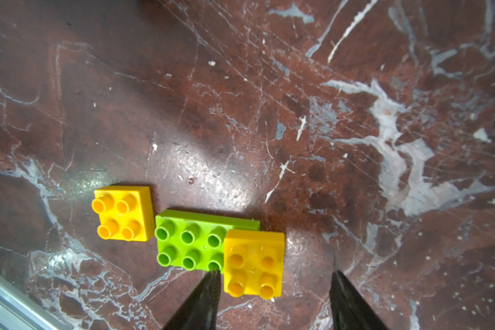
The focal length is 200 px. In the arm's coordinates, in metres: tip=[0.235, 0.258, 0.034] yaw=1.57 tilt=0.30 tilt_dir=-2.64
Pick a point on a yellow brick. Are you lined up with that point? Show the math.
Yellow brick: at (253, 264)
Going straight down, the gripper lands at: (276, 270)
Offset right in the picture ≈ -0.012 m
Offset up in the picture ≈ 0.002 m
Picture right, in the arm's axes = (cos(yaw), sin(yaw)) = (cos(1.57), sin(1.57)) = (0.001, 1.000)
Picture up, in the arm's axes = (-sin(yaw), cos(yaw)) = (-1.000, 0.001)
Move = offset right × picture right + offset up × picture up = -0.012 × (0.001, 1.000) + 0.002 × (-1.000, 0.001) = (-0.002, -0.012) m
Target = tip + move = (0.235, 0.258) + (-0.002, -0.012) = (0.233, 0.246) m
Distance to move = √((-0.002)² + (-0.012)²) = 0.012 m
Lined up (within 0.02 m)? 0.012 < 0.02, so yes
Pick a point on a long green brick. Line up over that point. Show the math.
Long green brick: at (193, 242)
Going straight down, the gripper lands at: (276, 270)
Offset right in the picture ≈ -0.051 m
Offset up in the picture ≈ 0.004 m
Picture right, in the arm's axes = (cos(yaw), sin(yaw)) = (cos(1.57), sin(1.57)) = (0.001, 1.000)
Picture up, in the arm's axes = (-sin(yaw), cos(yaw)) = (-1.000, 0.001)
Move = offset right × picture right + offset up × picture up = -0.051 × (0.001, 1.000) + 0.004 × (-1.000, 0.001) = (-0.004, -0.051) m
Target = tip + move = (0.235, 0.258) + (-0.004, -0.051) = (0.231, 0.207) m
Distance to move = √((-0.004)² + (-0.051)²) = 0.051 m
Lined up to begin with (within 0.02 m)? 0.051 ≥ 0.02, so no
